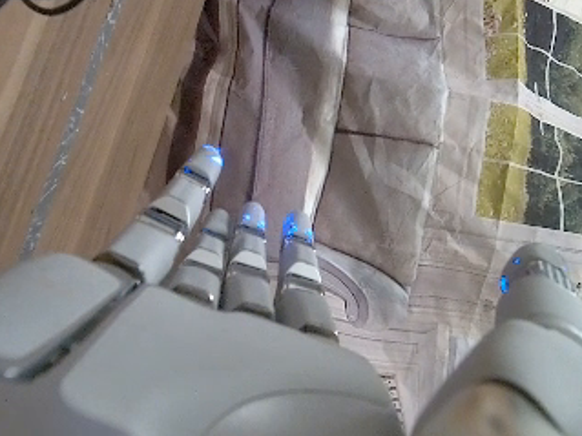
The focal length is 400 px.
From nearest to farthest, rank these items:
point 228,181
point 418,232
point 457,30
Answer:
point 228,181, point 418,232, point 457,30

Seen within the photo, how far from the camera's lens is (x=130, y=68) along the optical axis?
1.196 ft

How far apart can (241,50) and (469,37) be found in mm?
345

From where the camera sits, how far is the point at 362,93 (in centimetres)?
56.9

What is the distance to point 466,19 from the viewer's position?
0.623m

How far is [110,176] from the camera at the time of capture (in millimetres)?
393

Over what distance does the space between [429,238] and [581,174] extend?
0.251 metres

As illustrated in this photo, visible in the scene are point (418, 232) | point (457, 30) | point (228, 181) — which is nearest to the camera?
point (228, 181)

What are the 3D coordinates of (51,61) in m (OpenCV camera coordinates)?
(-0.136, -0.083, 0.232)

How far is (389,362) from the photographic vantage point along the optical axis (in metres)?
0.568

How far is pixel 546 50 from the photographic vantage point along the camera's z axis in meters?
0.626

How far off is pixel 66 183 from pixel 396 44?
19.82 inches

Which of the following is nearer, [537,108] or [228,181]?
[228,181]

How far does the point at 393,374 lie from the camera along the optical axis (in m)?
0.564

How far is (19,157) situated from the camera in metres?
0.228

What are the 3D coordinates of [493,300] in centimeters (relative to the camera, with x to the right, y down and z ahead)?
(28.8, 10.8, 57.3)

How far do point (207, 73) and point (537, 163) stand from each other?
18.89 inches

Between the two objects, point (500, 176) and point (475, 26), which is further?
point (475, 26)

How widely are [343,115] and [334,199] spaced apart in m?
0.111

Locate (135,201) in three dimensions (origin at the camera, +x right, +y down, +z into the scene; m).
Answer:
(-0.196, -0.019, 0.515)

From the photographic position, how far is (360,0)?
0.628m

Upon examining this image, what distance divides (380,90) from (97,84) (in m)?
0.383
